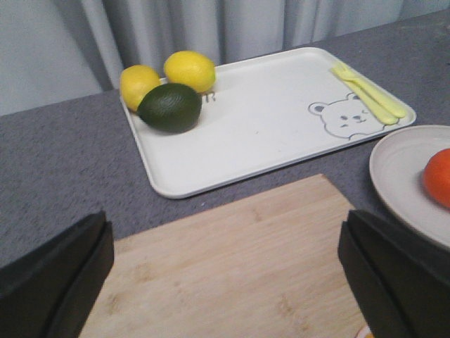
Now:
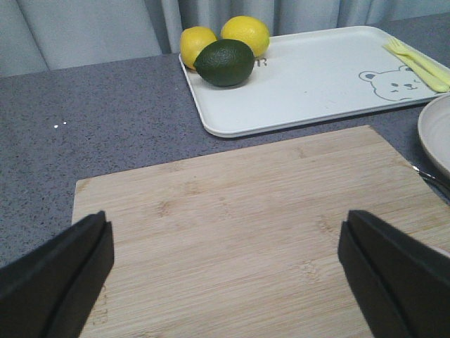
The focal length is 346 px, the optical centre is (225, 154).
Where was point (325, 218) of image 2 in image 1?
[285, 298]
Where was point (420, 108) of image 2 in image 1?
[371, 144]
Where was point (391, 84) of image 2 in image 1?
[341, 117]
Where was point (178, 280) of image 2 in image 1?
out of view
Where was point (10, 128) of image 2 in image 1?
out of view
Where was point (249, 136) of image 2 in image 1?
[202, 193]
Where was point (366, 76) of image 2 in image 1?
[316, 109]
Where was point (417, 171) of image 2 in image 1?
hidden
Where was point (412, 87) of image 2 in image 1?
[361, 120]
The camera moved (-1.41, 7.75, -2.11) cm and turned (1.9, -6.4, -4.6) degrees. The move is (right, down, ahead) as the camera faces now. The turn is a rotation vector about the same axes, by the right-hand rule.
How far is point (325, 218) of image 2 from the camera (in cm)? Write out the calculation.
In image 1: (285, 298)
Lens distortion: small
Corrected for the turn = (285, 298) rotated by (-1.9, 6.4, 4.6) degrees = (314, 322)
Disparity in y = 322 - 218 = 104 px
Pixels from centre = 322 - 154 = 168 px
Depth = (focal length * move down - pixels from centre * move ahead) / disparity = (346 * 7.75 - 168 * (-2.11)) / 104 = (2681.5 - (-354.48)) / 104 = 3035.98 / 104 = 29.2 cm
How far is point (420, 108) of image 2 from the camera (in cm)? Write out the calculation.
In image 1: (371, 144)
Lens distortion: small
Corrected for the turn = (371, 144) rotated by (-1.9, 6.4, 4.6) degrees = (419, 169)
Disparity in y = 169 - 108 = 61 px
Pixels from centre = 169 - 154 = 15 px
Depth = (focal length * move down - pixels from centre * move ahead) / disparity = (346 * 7.75 - 15 * (-2.11)) / 61 = (2681.5 - (-31.65)) / 61 = 2713.15 / 61 = 44.5 cm
